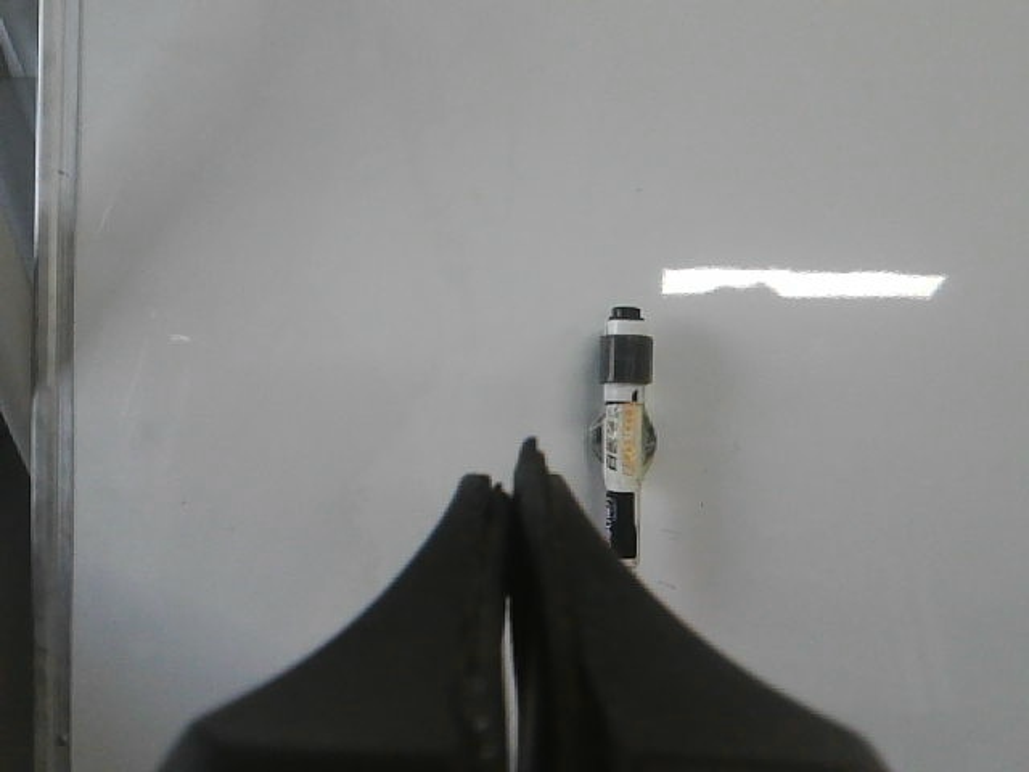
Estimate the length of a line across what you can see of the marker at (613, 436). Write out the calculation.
Actual size ≈ 2.9 cm
Edges: (590, 436), (655, 436)
Size in the image = 655 - 590 = 65 px
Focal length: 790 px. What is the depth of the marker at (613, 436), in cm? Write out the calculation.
Depth = focal length × actual size / size in the image = 790 × 2.9 / 65 = 35.2 cm
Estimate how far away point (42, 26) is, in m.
0.398
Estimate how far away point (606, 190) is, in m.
0.372
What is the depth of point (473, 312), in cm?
37.8
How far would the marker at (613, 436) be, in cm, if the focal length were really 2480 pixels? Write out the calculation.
Depth = focal length × actual size / size in the image = 2480 × 2.9 / 65 = 110.6 cm
